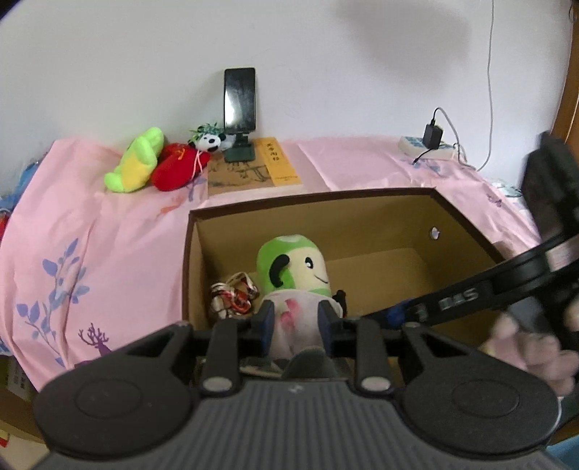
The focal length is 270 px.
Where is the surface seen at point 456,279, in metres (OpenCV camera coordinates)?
(0.215, 0.053, 0.319)

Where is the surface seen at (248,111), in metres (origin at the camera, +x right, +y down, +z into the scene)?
(-0.115, -0.292, 0.555)

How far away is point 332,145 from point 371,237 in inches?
15.59

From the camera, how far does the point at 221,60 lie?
508 mm

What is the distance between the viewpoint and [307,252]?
28.1cm

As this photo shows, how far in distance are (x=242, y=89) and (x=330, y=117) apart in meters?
0.26

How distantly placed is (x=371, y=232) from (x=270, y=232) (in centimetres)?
14.2

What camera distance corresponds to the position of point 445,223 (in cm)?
33.1

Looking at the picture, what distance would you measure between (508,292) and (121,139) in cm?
77.0

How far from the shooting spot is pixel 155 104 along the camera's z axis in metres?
0.53

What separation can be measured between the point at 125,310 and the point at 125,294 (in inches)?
1.01

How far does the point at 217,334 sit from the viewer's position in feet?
0.28

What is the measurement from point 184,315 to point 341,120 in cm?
67.9

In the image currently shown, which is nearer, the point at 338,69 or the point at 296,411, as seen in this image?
the point at 296,411

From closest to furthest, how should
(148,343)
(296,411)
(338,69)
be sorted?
(296,411) < (148,343) < (338,69)

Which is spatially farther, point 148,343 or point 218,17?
point 218,17

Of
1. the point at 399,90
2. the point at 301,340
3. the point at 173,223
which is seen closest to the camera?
the point at 301,340

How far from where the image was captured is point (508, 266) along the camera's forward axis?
0.321ft

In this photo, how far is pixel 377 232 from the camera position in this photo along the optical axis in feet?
1.21

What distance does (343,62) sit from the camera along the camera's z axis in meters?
0.58

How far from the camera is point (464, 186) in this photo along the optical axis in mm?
592

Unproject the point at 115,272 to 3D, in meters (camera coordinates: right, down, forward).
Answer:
(-0.276, 0.049, 0.337)

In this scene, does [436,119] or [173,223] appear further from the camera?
[436,119]
